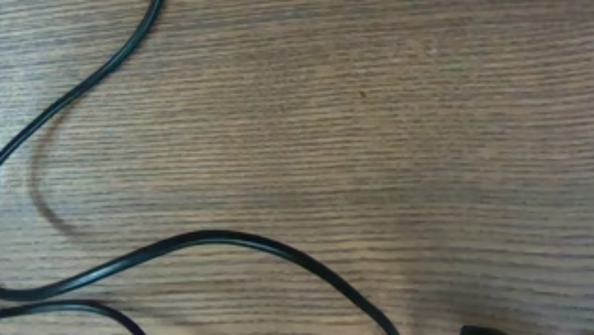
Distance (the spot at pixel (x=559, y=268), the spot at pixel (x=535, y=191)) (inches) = 1.0
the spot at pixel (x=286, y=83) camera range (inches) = 8.0
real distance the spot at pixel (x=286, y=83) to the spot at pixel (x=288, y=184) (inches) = 1.3
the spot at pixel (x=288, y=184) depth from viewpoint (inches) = 8.2
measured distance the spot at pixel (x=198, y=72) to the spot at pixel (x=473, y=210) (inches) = 3.9
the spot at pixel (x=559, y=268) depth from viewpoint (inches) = 8.2
